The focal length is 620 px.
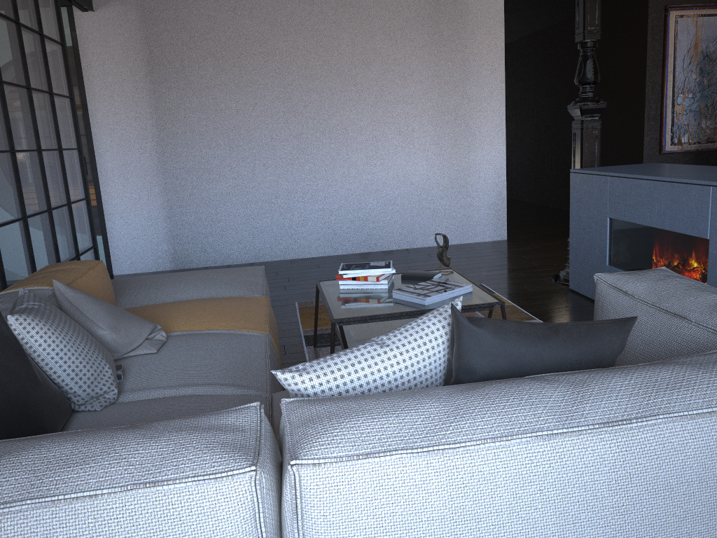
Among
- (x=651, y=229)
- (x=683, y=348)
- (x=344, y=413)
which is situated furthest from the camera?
(x=651, y=229)

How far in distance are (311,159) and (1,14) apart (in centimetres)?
299

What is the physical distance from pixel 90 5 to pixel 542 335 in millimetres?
5445

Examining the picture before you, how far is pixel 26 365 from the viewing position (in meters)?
1.67

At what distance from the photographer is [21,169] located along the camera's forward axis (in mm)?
3570

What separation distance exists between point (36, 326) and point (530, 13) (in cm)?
700

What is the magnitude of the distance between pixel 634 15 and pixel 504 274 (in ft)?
11.5

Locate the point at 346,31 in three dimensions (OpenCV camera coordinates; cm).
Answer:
(-11, -226, 582)

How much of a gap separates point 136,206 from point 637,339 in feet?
16.6

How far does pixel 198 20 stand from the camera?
18.4ft

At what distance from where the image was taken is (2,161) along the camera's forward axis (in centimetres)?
332

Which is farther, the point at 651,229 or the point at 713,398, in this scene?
the point at 651,229

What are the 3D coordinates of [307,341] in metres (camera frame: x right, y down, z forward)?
(-0.30, 0.40, 3.60)

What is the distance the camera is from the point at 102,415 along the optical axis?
1788 millimetres

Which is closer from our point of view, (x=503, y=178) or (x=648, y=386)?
(x=648, y=386)

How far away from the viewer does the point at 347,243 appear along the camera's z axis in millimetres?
6226

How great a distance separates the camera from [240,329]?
8.65ft

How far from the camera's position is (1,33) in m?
3.47

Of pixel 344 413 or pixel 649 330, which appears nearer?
pixel 344 413

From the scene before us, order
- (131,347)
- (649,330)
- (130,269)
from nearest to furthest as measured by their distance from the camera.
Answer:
1. (649,330)
2. (131,347)
3. (130,269)

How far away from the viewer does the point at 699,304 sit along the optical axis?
167cm

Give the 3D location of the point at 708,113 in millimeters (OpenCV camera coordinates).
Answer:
(3648, -1656, 6464)

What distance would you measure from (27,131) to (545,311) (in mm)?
3350
